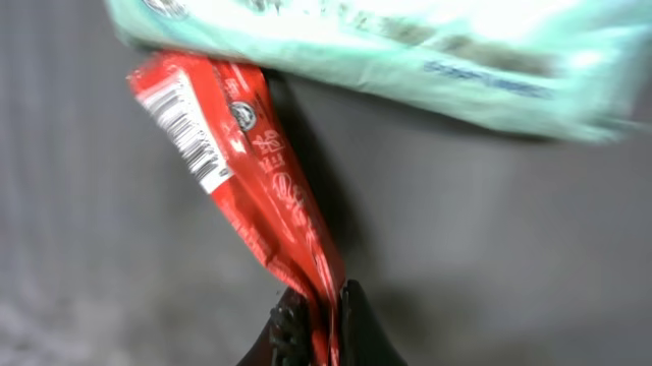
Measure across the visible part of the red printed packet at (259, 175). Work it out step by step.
Real size ≈ 7.0 cm
Edges: (177, 53), (339, 292)
Size in pixels = sqrt((339 - 177)^2 + (292 - 53)^2) = 289 px
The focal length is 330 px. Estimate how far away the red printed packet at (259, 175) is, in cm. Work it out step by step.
Distance = focal length * real size / size in pixels = 330 * 7.0 / 289 = 8.0 cm
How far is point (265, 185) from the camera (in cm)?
8.1
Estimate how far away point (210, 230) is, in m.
0.112
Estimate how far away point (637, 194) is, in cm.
8.8
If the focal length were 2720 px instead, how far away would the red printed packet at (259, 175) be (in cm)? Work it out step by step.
Distance = focal length * real size / size in pixels = 2720 * 7.0 / 289 = 65.9 cm
